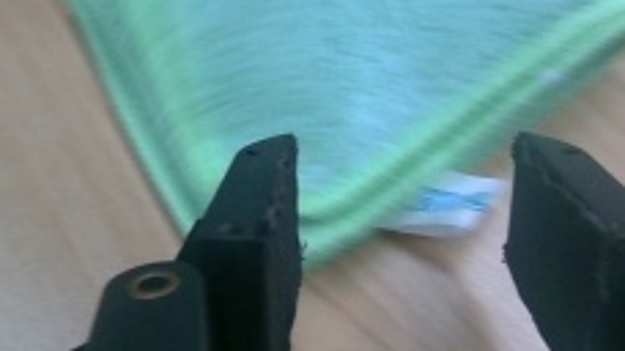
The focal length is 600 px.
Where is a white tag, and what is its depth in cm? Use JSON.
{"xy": [450, 207], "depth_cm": 14.2}
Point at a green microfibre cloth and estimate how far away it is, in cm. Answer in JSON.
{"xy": [354, 1], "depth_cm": 15.8}
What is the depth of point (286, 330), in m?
0.08
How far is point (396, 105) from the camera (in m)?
0.14
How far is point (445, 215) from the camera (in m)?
0.14
